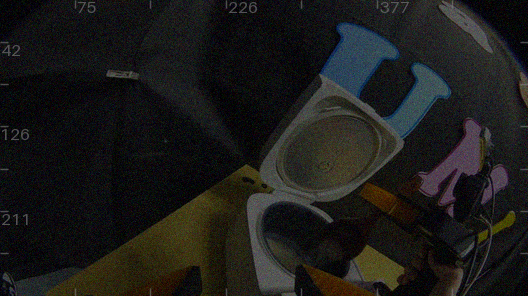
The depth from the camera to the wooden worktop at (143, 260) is 25.4 centimeters.
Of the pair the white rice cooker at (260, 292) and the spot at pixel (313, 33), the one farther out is the spot at pixel (313, 33).
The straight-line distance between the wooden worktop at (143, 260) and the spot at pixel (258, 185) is 48.9 centimeters.
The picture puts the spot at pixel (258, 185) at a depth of 70.0 centimeters.
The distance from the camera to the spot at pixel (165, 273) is 25.3 centimeters.
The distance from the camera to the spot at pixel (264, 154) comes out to 34.2 centimeters.
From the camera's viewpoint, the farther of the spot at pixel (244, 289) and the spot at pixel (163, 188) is the spot at pixel (163, 188).
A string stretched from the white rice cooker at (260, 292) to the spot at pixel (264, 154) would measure 23.9 centimeters.
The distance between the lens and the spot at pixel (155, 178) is 67.8 centimeters.
